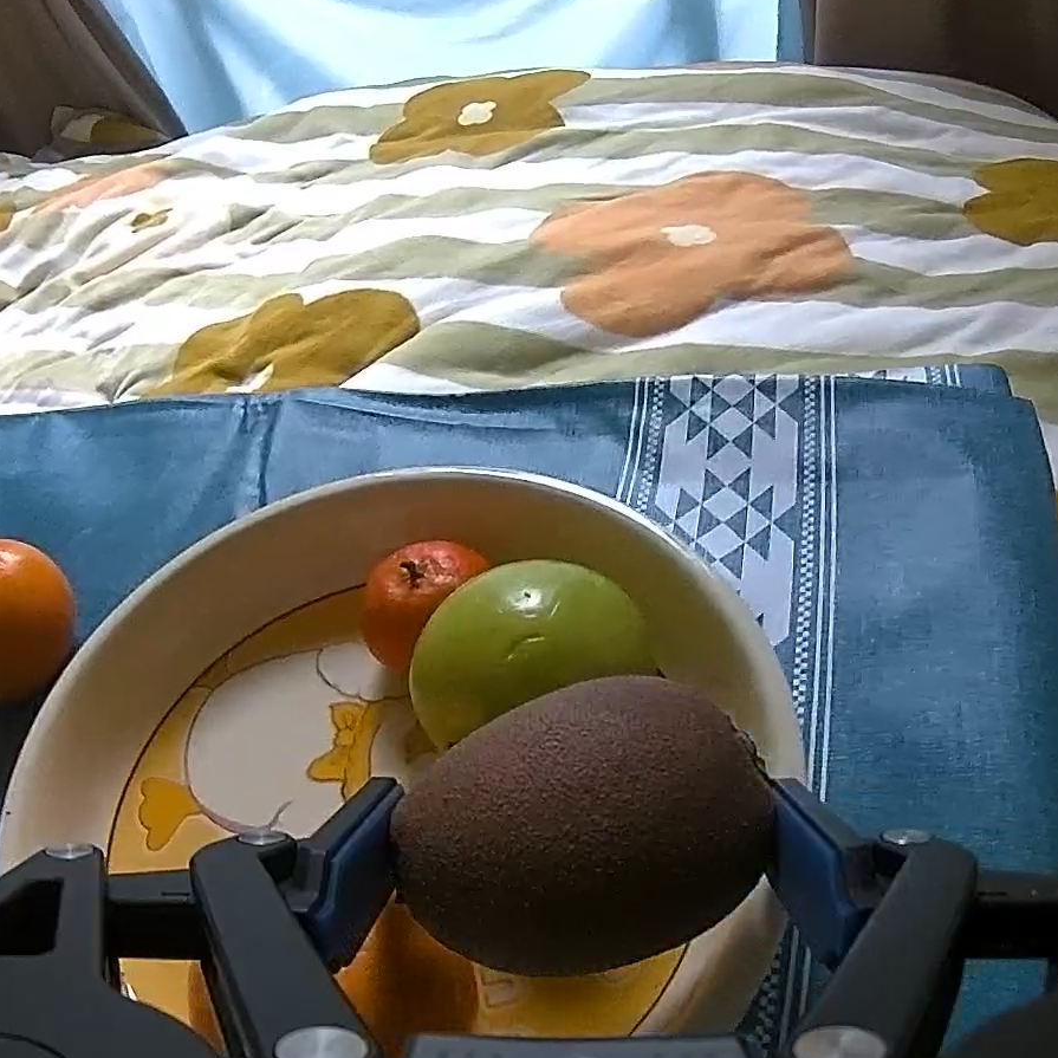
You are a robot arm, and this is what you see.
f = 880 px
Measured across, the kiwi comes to 6 centimeters.
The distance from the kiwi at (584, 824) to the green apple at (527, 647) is 7 centimeters.
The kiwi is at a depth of 12 centimeters.
